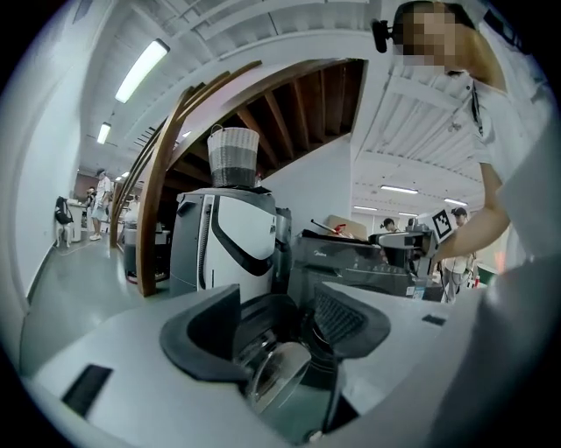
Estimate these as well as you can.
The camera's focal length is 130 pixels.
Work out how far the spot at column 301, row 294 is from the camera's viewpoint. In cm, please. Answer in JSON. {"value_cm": 50}
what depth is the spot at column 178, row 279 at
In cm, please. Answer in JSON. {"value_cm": 72}
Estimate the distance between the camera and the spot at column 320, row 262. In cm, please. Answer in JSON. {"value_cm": 48}
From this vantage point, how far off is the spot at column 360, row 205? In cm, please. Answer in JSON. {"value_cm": 579}
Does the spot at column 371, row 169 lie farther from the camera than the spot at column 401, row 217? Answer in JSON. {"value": false}
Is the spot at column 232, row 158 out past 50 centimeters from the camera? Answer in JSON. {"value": true}
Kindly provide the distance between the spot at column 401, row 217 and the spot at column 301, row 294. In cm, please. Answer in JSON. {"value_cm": 822}
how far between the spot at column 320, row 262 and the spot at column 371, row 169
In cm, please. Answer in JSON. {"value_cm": 375}
